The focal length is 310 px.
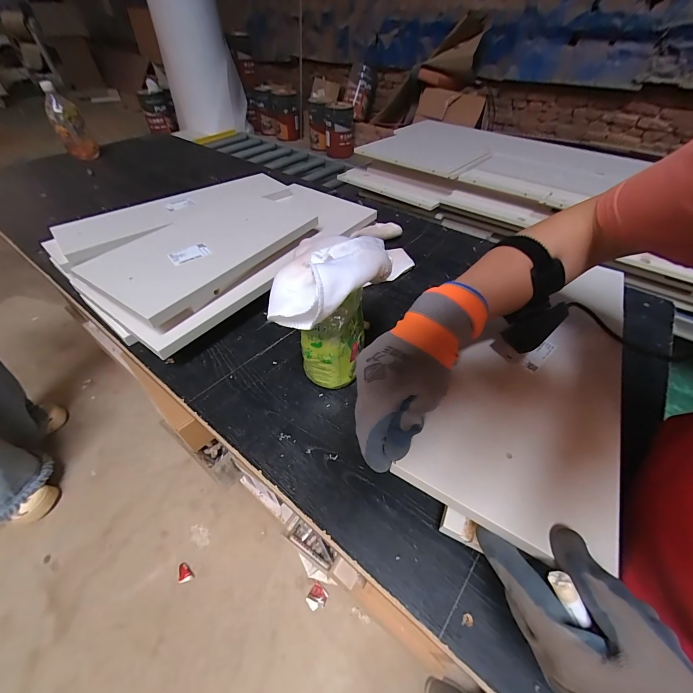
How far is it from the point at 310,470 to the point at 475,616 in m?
0.198

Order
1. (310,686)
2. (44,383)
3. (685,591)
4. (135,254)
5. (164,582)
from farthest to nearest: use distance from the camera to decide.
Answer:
(44,383)
(164,582)
(310,686)
(135,254)
(685,591)

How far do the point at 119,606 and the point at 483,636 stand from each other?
106.0cm

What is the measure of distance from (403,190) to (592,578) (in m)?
1.704

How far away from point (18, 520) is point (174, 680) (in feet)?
2.294

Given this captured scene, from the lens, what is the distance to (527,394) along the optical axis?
12.76 inches

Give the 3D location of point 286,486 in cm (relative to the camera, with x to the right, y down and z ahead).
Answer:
(-6.5, 15.3, 34.0)

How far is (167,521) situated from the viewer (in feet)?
3.326

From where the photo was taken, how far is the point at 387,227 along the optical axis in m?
0.695

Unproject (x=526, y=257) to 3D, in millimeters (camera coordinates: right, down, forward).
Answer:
(166, -82, 287)

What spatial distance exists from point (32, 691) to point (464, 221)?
220.1cm

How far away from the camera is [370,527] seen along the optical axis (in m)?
0.314

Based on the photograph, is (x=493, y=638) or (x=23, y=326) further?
(x=23, y=326)

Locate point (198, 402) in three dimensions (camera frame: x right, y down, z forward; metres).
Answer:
(-0.193, 0.074, 0.409)

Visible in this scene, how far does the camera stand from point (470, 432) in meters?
0.289

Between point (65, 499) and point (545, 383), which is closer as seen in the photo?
point (545, 383)

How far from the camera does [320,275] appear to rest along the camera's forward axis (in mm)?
256

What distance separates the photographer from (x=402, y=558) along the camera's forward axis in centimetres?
29.8

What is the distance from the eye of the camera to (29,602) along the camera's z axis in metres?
0.887

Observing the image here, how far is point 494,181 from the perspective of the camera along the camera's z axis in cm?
147.4

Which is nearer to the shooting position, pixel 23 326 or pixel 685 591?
pixel 685 591

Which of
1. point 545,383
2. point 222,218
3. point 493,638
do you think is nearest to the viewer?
point 493,638

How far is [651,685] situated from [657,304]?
61.9cm
